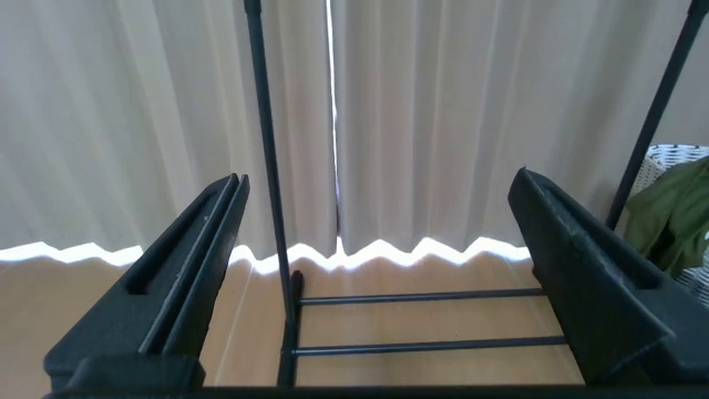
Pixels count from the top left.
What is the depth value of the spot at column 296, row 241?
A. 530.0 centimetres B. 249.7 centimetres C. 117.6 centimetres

C. 117.6 centimetres

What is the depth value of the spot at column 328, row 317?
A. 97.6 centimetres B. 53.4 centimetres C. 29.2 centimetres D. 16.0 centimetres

A. 97.6 centimetres

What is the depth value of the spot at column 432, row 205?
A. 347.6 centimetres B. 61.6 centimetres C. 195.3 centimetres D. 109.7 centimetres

D. 109.7 centimetres

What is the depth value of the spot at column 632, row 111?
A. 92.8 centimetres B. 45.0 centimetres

A. 92.8 centimetres

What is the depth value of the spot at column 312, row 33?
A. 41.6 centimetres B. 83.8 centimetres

B. 83.8 centimetres

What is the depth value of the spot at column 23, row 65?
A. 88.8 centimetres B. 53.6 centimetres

A. 88.8 centimetres

